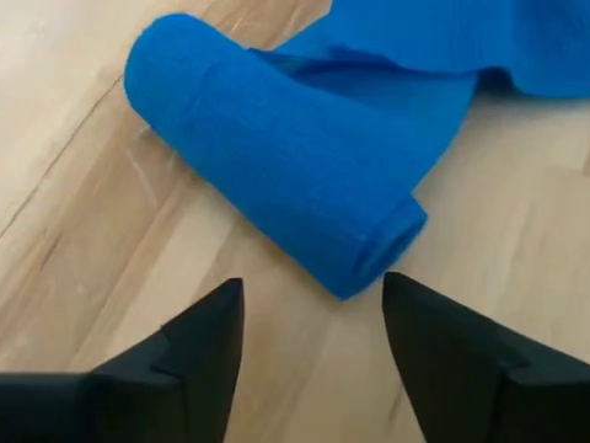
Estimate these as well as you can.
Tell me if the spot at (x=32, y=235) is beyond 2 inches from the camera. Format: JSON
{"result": true}
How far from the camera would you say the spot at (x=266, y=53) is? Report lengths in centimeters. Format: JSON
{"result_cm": 14.9}
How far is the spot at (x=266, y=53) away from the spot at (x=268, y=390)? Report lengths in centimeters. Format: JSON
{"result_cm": 11.8}
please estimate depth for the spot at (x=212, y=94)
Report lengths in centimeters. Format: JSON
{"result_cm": 11.7}
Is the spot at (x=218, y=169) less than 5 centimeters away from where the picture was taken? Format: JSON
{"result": false}
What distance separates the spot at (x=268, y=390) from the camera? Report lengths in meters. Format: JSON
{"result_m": 0.121}
